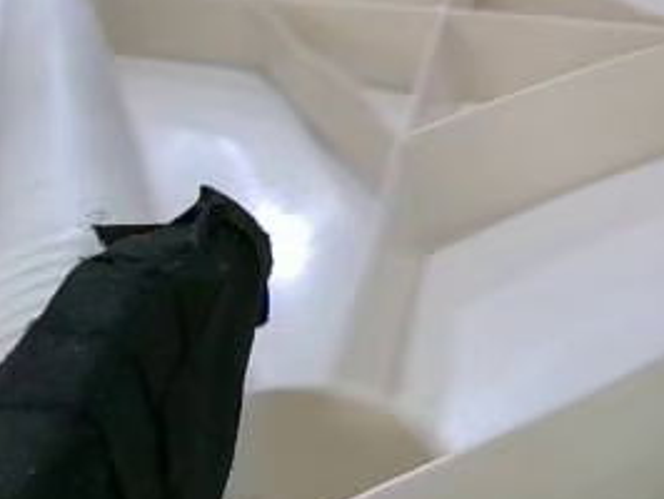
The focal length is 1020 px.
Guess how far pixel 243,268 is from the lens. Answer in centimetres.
10.2 cm
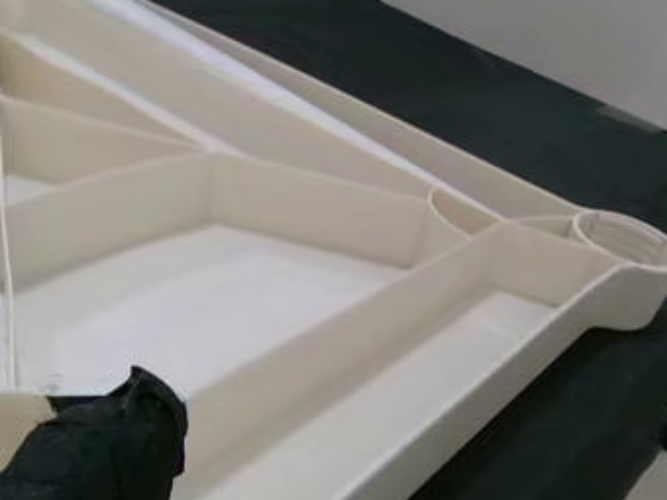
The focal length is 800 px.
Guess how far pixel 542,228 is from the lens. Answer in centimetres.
34.3 cm
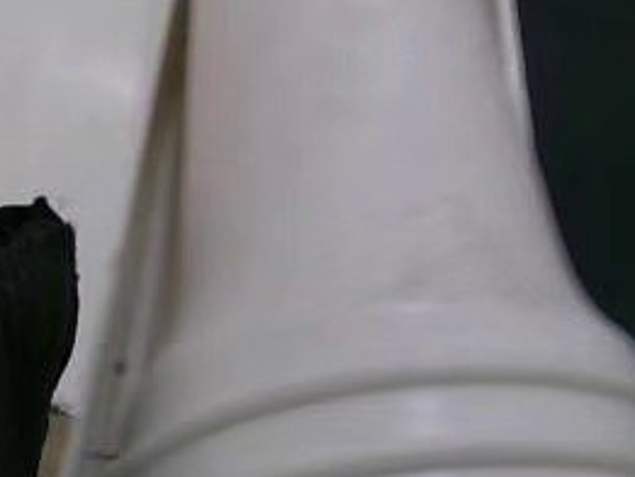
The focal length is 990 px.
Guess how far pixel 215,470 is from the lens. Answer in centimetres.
7.6 cm
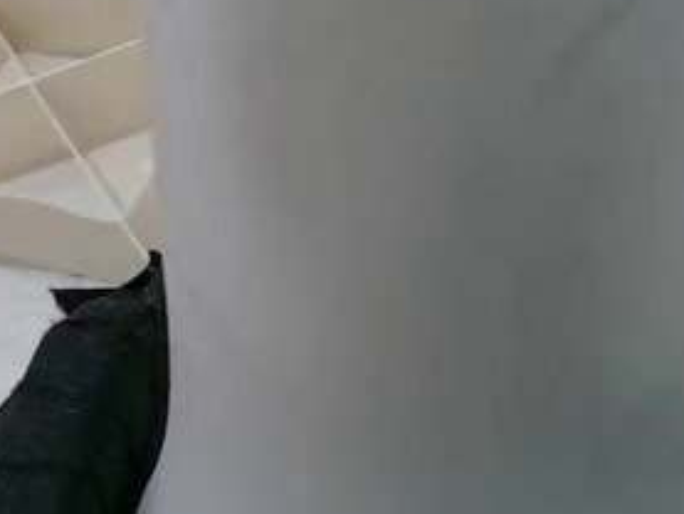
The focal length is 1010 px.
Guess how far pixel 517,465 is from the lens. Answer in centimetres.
5.5 cm
